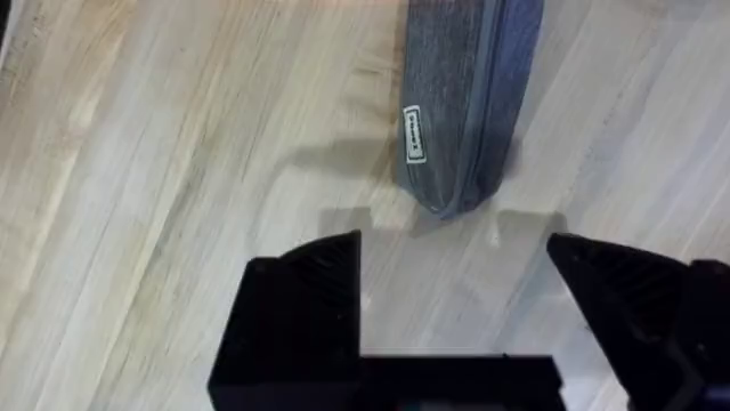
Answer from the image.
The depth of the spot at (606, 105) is thirty centimetres.
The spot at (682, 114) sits twenty-nine centimetres from the camera.
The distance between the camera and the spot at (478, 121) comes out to twenty-five centimetres.
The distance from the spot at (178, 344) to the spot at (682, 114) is forty-three centimetres.
